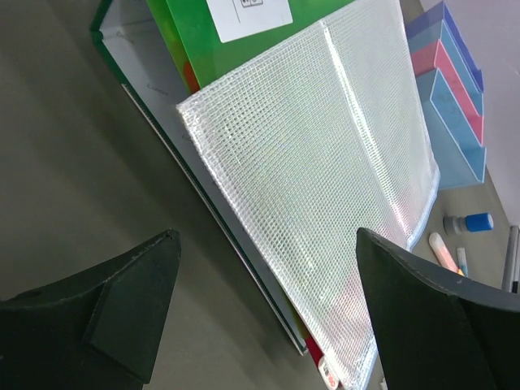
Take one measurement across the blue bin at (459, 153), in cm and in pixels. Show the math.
True size ≈ 16.9 cm
Edges: (441, 73), (466, 185)
Apparent size = sqrt((466 - 441)^2 + (185 - 73)^2) = 115 px
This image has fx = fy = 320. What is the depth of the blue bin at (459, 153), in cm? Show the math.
Distance = focal length * true size / apparent size = 320 * 16.9 / 115 = 47.0 cm
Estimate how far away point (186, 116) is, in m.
0.142
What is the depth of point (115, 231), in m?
0.185
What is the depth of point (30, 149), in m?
0.166
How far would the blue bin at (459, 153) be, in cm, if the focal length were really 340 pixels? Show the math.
Distance = focal length * true size / apparent size = 340 * 16.9 / 115 = 50.0 cm
